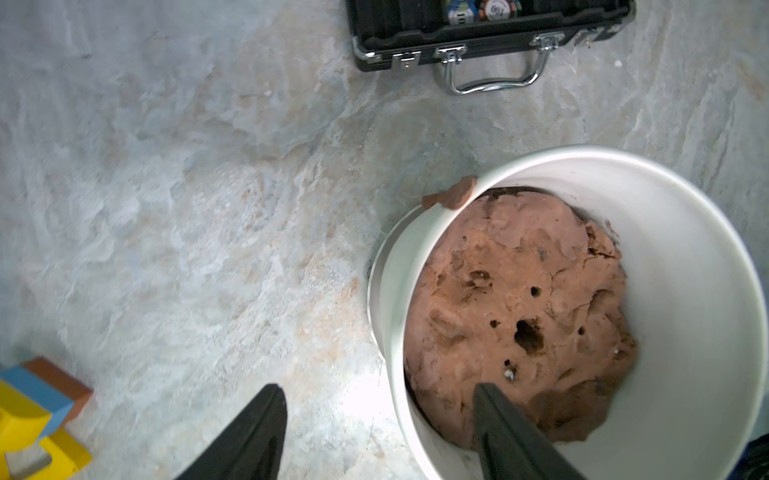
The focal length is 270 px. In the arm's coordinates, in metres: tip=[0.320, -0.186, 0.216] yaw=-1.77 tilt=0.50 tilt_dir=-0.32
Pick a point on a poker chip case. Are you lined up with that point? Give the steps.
Poker chip case: at (478, 42)
Spot straight below the gripper: (369, 296)
Error right in the image ≈ 0.111 m
Error up in the image ≈ 0.246 m
Image right, in the arm's axes = (cos(yaw), sin(yaw)) = (cos(-1.77), sin(-1.77)) = (-0.198, -0.980)
Image up, in the arm's axes = (-sin(yaw), cos(yaw)) = (0.980, -0.198)
Move = error right × image right + error up × image up = 0.111 × (-0.198, -0.980) + 0.246 × (0.980, -0.198) = (0.219, -0.157) m
New position = tip + move = (0.320, -0.186) + (0.219, -0.157) = (0.539, -0.343) m
Length of the move = √(0.219² + (-0.157)²) = 0.269 m
Lined up (within 0.02 m)? 0.269 ≥ 0.02, so no
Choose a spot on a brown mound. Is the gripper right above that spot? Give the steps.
Brown mound: at (520, 290)
Spot straight below the gripper: (369, 296)
Error right in the image ≈ 0.105 m
Error up in the image ≈ 0.020 m
Image right, in the arm's axes = (cos(yaw), sin(yaw)) = (cos(-1.77), sin(-1.77)) = (-0.198, -0.980)
Image up, in the arm's axes = (-sin(yaw), cos(yaw)) = (0.980, -0.198)
Move = error right × image right + error up × image up = 0.105 × (-0.198, -0.980) + 0.020 × (0.980, -0.198) = (-0.001, -0.107) m
New position = tip + move = (0.320, -0.186) + (-0.001, -0.107) = (0.319, -0.293) m
Length of the move = √((-0.001)² + (-0.107)²) = 0.107 m
Lined up (within 0.02 m)? 0.107 ≥ 0.02, so no
